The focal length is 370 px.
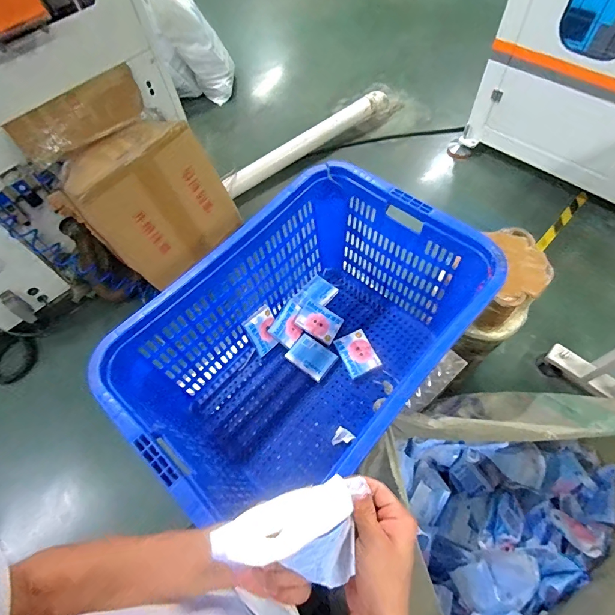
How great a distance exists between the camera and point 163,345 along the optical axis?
0.833 m

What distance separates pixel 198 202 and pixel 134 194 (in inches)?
12.69

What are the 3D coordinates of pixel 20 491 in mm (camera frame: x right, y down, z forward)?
(-1475, 947, 1903)

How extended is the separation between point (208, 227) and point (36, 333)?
1116 mm

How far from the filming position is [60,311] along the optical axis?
205.6 cm

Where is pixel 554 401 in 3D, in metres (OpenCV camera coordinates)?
(0.542, 0.206, 0.812)

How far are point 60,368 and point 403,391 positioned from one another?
200.3 centimetres

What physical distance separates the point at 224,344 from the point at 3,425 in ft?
5.890

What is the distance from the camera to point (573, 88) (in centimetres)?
204.8

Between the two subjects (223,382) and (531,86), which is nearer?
(223,382)

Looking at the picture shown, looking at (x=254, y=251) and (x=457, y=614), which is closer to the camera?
(x=457, y=614)

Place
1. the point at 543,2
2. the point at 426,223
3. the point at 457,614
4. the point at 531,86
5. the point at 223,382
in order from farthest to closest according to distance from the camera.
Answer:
the point at 531,86, the point at 543,2, the point at 223,382, the point at 426,223, the point at 457,614

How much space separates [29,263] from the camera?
1.848 meters

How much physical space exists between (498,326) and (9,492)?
2.436 metres

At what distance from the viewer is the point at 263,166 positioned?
2397 millimetres

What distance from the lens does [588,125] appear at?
2.133 meters

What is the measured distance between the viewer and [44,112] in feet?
5.328

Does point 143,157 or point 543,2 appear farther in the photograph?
point 543,2

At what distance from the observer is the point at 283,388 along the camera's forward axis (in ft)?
3.453

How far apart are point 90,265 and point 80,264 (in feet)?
0.158

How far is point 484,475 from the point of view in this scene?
0.834 meters

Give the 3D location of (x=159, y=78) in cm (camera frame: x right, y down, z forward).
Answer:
(-73.3, -113.2, 183.3)

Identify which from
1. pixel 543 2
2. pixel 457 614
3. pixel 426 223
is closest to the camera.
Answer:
pixel 457 614
